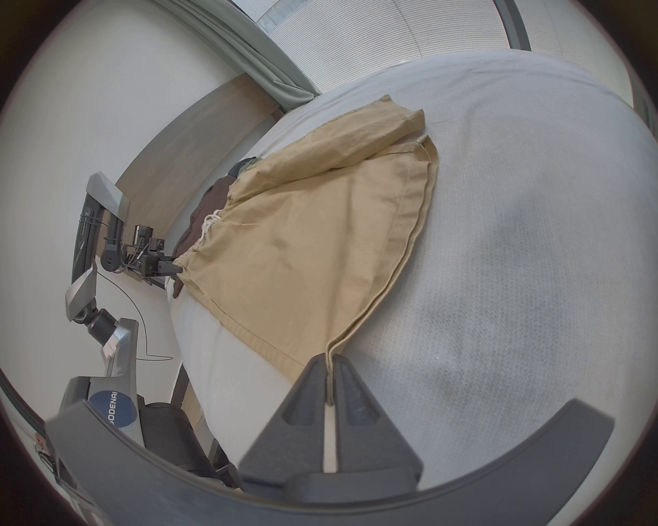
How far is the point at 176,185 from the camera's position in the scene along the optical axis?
702 millimetres

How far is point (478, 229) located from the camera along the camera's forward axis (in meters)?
0.095

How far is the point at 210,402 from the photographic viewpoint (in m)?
0.149

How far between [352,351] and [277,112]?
154.6cm

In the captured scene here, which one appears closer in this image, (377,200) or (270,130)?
(377,200)

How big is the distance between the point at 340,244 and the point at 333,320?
0.061 m

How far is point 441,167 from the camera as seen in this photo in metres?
0.135

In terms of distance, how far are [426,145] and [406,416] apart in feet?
0.726

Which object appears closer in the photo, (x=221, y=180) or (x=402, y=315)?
(x=402, y=315)

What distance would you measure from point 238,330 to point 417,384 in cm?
16.8

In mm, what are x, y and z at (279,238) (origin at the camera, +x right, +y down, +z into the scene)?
(-55, -29, 196)

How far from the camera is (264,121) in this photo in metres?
0.988

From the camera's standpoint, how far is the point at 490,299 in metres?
0.075

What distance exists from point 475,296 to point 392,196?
0.102m

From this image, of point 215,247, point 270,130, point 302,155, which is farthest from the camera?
point 270,130

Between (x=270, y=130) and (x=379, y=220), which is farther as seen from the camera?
(x=270, y=130)

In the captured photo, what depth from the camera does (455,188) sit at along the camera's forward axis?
118mm

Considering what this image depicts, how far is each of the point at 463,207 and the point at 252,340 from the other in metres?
0.209

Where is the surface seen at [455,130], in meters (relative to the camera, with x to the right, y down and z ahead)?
(0.147, -0.154, 0.146)

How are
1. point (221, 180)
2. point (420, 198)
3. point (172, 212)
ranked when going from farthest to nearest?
point (172, 212), point (221, 180), point (420, 198)

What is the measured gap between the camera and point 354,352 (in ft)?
0.338

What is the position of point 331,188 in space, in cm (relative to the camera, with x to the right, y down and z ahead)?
(0.4, -8.5, 19.3)

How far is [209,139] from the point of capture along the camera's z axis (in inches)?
30.51
